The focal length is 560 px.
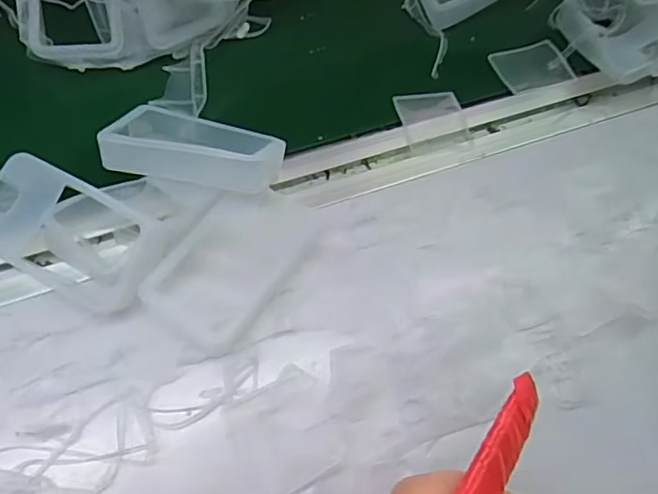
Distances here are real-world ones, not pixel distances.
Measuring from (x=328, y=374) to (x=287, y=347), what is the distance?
0.026 metres

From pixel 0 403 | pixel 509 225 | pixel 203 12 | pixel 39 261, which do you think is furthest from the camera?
pixel 203 12

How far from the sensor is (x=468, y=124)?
38.2 centimetres

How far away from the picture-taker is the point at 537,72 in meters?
0.418

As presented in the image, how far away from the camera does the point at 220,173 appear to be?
1.028ft

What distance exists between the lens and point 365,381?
0.954 ft

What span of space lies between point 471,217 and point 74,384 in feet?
0.785

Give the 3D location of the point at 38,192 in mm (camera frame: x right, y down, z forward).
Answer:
(-152, -28, 291)

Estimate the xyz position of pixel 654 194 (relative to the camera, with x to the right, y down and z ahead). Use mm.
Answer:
(220, -36, 377)

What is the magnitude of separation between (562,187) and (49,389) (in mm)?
320

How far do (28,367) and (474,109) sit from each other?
0.316 m

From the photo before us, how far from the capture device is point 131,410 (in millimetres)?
276

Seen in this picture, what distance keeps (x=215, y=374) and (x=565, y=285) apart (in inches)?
8.15

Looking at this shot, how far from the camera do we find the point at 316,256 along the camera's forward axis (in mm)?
315

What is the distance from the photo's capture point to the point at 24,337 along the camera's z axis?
28.3 cm

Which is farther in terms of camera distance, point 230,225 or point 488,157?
point 488,157

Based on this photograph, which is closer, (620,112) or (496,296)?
(496,296)

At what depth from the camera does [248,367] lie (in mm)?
289

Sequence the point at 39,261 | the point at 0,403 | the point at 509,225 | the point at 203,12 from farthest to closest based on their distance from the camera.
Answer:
the point at 203,12, the point at 509,225, the point at 39,261, the point at 0,403

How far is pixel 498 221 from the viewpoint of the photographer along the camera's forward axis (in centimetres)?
34.2

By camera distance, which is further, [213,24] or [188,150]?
[213,24]

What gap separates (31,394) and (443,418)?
203mm

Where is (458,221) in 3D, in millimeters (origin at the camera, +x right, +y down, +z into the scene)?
(79, -16, 341)
